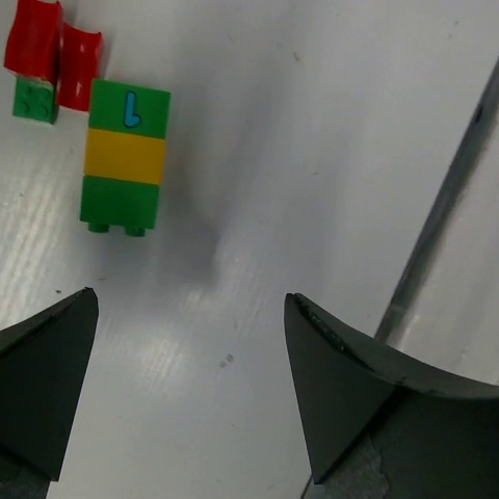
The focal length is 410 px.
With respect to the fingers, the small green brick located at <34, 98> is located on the left.
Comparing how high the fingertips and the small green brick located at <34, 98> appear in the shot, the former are lower.
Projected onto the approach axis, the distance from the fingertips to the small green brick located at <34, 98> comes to 8 cm.
